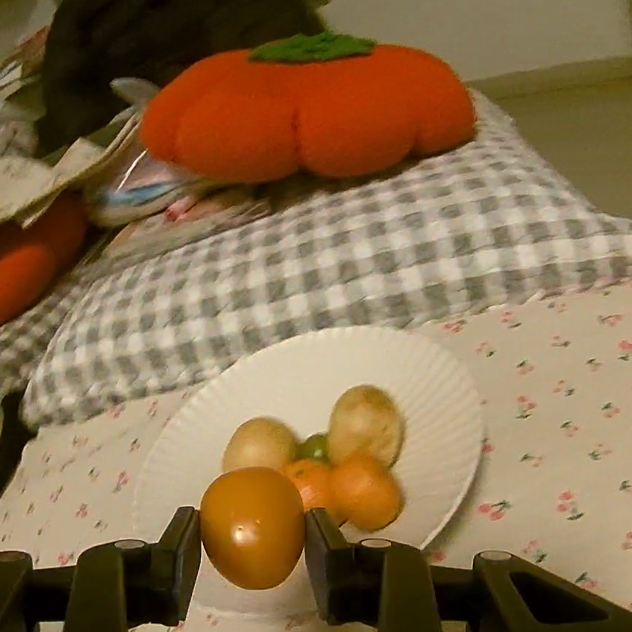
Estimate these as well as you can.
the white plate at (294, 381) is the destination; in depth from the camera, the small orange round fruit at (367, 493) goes farther
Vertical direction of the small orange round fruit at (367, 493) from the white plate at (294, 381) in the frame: down
